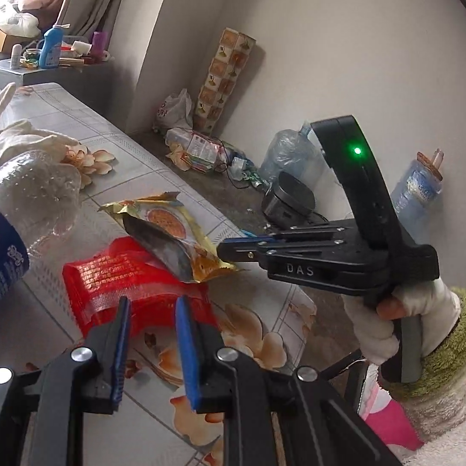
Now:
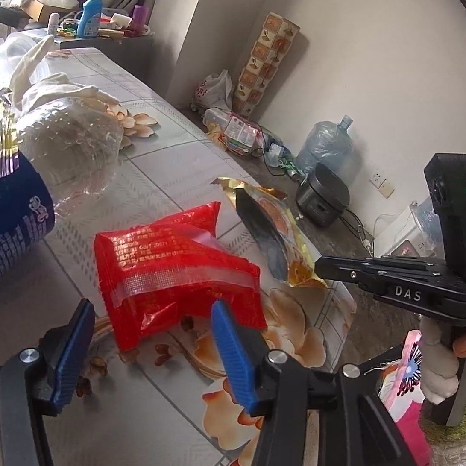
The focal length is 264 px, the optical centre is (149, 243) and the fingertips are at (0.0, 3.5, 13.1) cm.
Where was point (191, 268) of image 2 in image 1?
[145, 285]
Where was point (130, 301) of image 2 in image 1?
[98, 317]
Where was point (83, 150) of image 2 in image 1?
[47, 197]
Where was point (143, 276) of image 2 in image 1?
[106, 295]
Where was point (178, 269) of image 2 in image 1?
[135, 286]
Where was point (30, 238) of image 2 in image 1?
[11, 280]
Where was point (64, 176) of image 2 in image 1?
[33, 219]
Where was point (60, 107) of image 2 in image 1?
[25, 162]
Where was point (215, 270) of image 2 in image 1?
[166, 285]
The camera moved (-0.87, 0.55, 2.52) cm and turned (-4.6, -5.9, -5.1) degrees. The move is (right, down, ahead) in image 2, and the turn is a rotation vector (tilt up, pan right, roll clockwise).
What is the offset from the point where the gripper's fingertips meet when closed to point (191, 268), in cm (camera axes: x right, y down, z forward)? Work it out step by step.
In image 1: (145, 285)
Lens distortion: small
With the camera's turn undone = (145, 285) rotated by (4.6, 5.9, 5.1) degrees = (169, 264)
Disparity in x = 169 − 191 = -22 px
Pixels from centre = 169 − 149 = 20 px
Depth = (focal length × move right − pixels from centre × move ahead) ÷ disparity = (264 × (-0.87) − 20 × 2.52) ÷ (-22) = (-229.68 − 50.4) ÷ (-22) = -280.08 ÷ (-22) = 12.7 cm
Right of the camera = (x − centre x) × depth ÷ focal length = (191 − 149) × 12.7 ÷ 264 = 2.0 cm
Down from the camera = (y − centre y) × depth ÷ focal length = (268 − 243) × 12.7 ÷ 264 = 1.2 cm
From the fingertips = (right, down, depth) − fingertips = (2.0, 1.2, 12.7) − (0.0, 3.5, 13.1) = (2.0, -2.3, -0.4) cm
Between the fingers? no
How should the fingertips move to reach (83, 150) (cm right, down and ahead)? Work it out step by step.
In image 1: (47, 197)
Lens distortion: too large to triangulate
Estimated depth ≈ 12.5 cm
Right of the camera ≈ -3.4 cm
Down from the camera ≈ -4.7 cm
From the fingertips = (right, down, depth) − fingertips = (-3.4, -4.7, 12.5) − (0.0, 3.5, 13.1) = (-3.4, -8.2, -0.6) cm
Between the fingers? no
